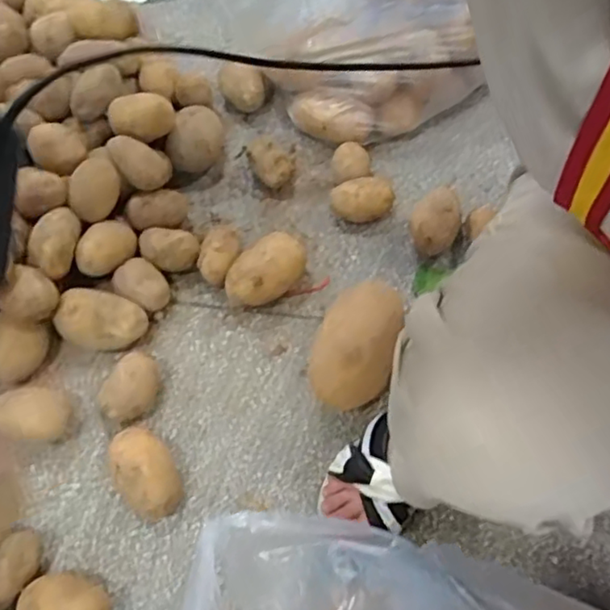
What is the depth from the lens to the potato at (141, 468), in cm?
69.3
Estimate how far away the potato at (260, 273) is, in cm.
80.0
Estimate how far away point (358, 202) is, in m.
0.832
